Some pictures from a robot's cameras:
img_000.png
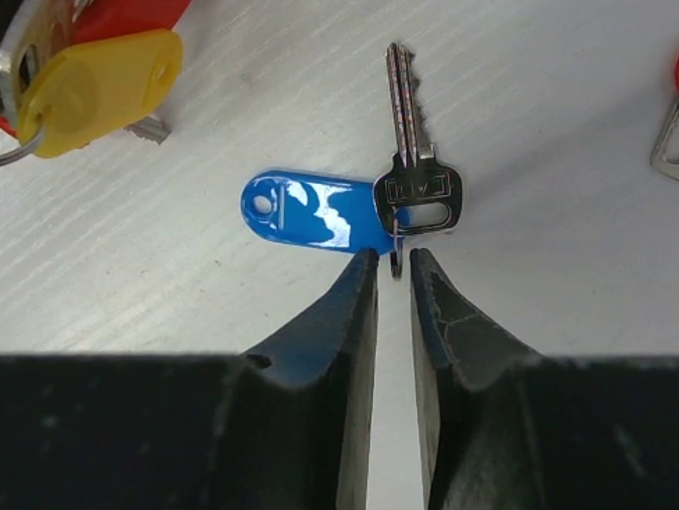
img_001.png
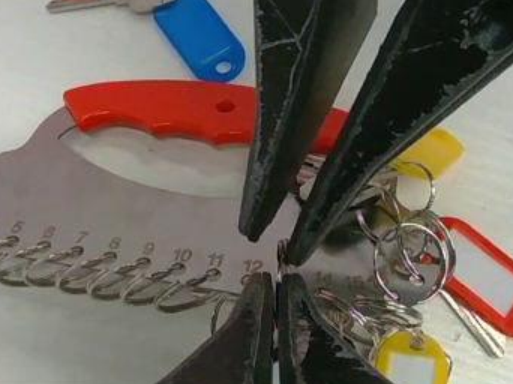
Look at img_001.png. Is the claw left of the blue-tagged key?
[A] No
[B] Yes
A
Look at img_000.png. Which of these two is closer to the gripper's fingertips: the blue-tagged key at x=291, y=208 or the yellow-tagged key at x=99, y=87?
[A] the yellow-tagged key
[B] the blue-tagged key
B
